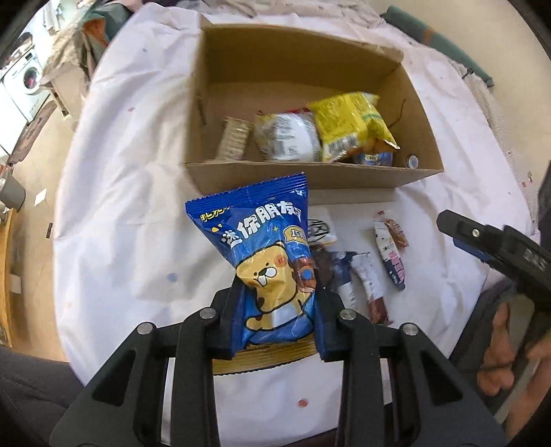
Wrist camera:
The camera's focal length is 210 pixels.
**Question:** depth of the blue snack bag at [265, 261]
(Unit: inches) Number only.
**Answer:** 3.7

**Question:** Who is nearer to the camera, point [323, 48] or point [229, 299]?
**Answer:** point [229, 299]

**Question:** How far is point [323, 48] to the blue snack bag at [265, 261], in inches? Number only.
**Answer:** 10.8

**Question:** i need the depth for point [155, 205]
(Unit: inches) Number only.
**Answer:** 8.5

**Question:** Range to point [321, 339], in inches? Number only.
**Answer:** 2.7

